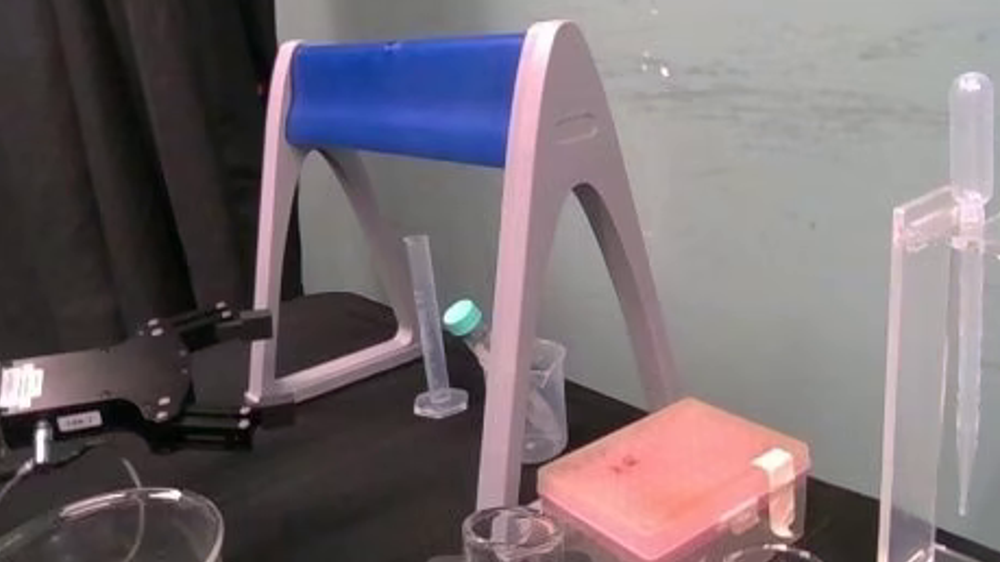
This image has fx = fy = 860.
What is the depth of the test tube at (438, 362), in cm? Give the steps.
Actual size ≈ 11.5 cm
Edge pixels: (432, 267), (442, 417)
Size in pixels = √((442 − 432)² + (417 − 267)²) = 150 px
Depth = focal length × actual size ÷ size in pixels = 860 × 11.5 ÷ 150 = 65.9 cm
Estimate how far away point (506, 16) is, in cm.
102.1
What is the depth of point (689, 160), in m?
0.855
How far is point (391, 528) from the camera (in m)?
0.508
